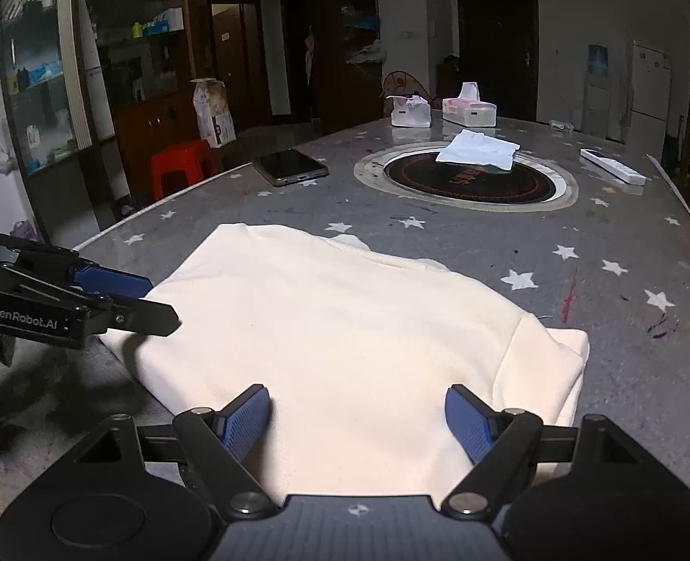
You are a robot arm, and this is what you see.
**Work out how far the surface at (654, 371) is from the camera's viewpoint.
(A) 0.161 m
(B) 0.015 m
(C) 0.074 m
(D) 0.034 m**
(A) 0.161 m

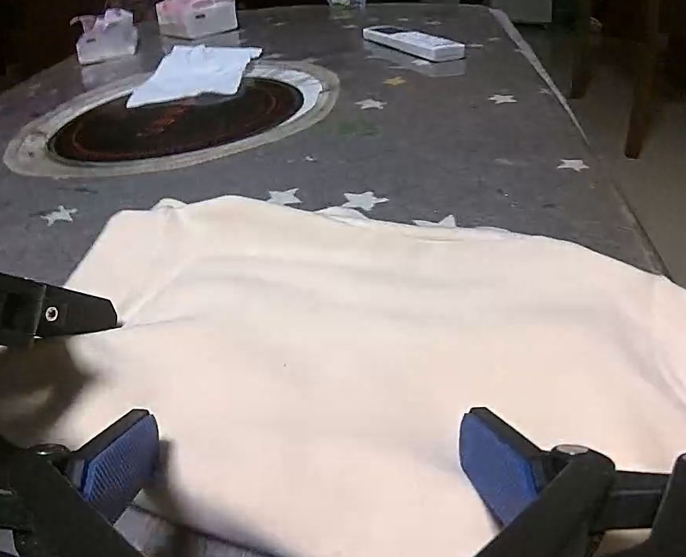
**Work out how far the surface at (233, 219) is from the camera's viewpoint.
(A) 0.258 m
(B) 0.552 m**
(A) 0.258 m

